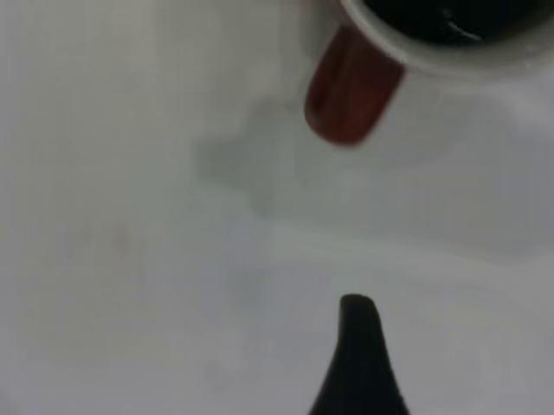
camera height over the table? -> The camera is at 24.5 centimeters.
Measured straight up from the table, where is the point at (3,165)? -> Its height is 0.0 centimeters.
